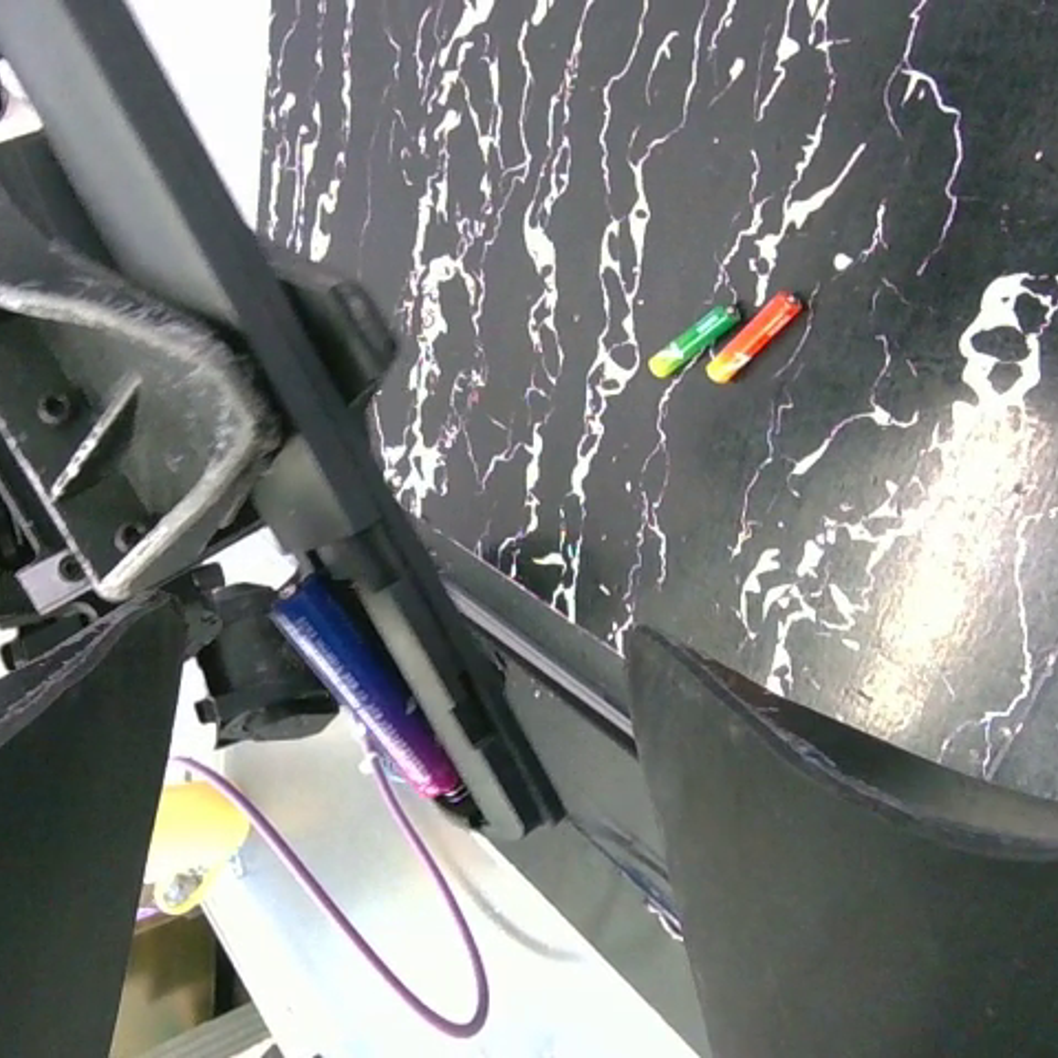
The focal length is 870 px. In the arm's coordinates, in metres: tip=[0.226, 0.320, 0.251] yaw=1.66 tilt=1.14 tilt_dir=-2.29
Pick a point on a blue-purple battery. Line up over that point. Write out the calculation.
Blue-purple battery: at (349, 662)
Going straight down, the gripper lands at: (399, 650)
Gap right in the picture ≈ 0.003 m
Gap up in the picture ≈ 0.001 m
Picture right, in the arm's axes = (cos(yaw), sin(yaw)) = (cos(1.66), sin(1.66)) = (-0.089, 0.996)
Picture up, in the arm's axes = (-sin(yaw), cos(yaw)) = (-0.996, -0.089)
Move = gap right × picture right + gap up × picture up = 0.003 × (-0.089, 0.996) + 0.001 × (-0.996, -0.089) = (-0.001, 0.003) m
Target = tip + move = (0.226, 0.320) + (-0.001, 0.003) = (0.225, 0.323) m
Distance to move = √((-0.001)² + 0.003²) = 0.003 m
Lined up before the move (within 0.02 m)? 0.003 < 0.02, so yes
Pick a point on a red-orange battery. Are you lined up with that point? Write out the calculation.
Red-orange battery: at (785, 307)
Going straight down, the gripper lands at: (399, 650)
Gap right in the picture ≈ -0.076 m, after correcting for the viewing angle (in raw pixels, the point is right of the landing spot)
Gap up in the picture ≈ 0.078 m
Picture right, in the arm's axes = (cos(yaw), sin(yaw)) = (cos(1.66), sin(1.66)) = (-0.089, 0.996)
Picture up, in the arm's axes = (-sin(yaw), cos(yaw)) = (-0.996, -0.089)
Move = gap right × picture right + gap up × picture up = -0.076 × (-0.089, 0.996) + 0.078 × (-0.996, -0.089) = (-0.071, -0.083) m
Target = tip + move = (0.226, 0.320) + (-0.071, -0.083) = (0.155, 0.237) m
Distance to move = √((-0.071)² + (-0.083)²) = 0.109 m
Lined up (within 0.02 m)? 0.109 ≥ 0.02, so no
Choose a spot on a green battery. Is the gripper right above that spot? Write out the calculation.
Green battery: at (721, 318)
Going straight down, the gripper lands at: (399, 650)
Gap right in the picture ≈ -0.104 m, after correcting for the viewing angle (in raw pixels, the point is right of the landing spot)
Gap up in the picture ≈ 0.076 m
Picture right, in the arm's axes = (cos(yaw), sin(yaw)) = (cos(1.66), sin(1.66)) = (-0.089, 0.996)
Picture up, in the arm's axes = (-sin(yaw), cos(yaw)) = (-0.996, -0.089)
Move = gap right × picture right + gap up × picture up = -0.104 × (-0.089, 0.996) + 0.076 × (-0.996, -0.089) = (-0.066, -0.110) m
Target = tip + move = (0.226, 0.320) + (-0.066, -0.110) = (0.160, 0.210) m
Distance to move = √((-0.066)² + (-0.110)²) = 0.128 m
Lined up (within 0.02 m)? 0.128 ≥ 0.02, so no
